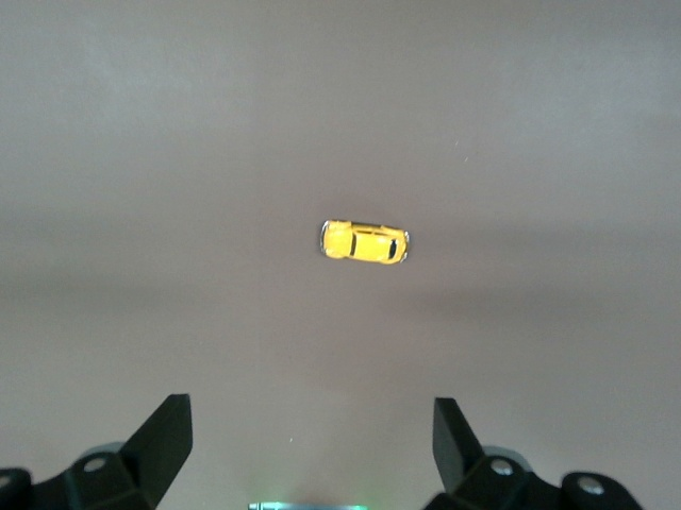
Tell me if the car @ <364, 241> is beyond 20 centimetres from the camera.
Yes
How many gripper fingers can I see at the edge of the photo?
There are two gripper fingers in view.
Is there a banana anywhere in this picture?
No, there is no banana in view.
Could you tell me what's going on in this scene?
A small yellow toy car sits on its own near the middle of a plain grey surface, seen from above. The two black fingers of a gripper reach in from the bottom corners, and a glowing greenish-blue strip shows at the bottom edge between them.
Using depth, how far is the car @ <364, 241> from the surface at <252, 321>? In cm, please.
The actual distance between the car @ <364, 241> and the surface at <252, 321> is close to 20.0 centimetres.
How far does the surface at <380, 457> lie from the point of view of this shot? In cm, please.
Measured from the camera, the surface at <380, 457> is 63.8 centimetres away.
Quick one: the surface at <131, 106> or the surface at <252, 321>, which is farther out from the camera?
In this photo, of the surface at <252, 321> and the surface at <131, 106>, the more distant one is the surface at <252, 321>.
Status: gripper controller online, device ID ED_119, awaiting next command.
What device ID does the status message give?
The device ID is ED_119.
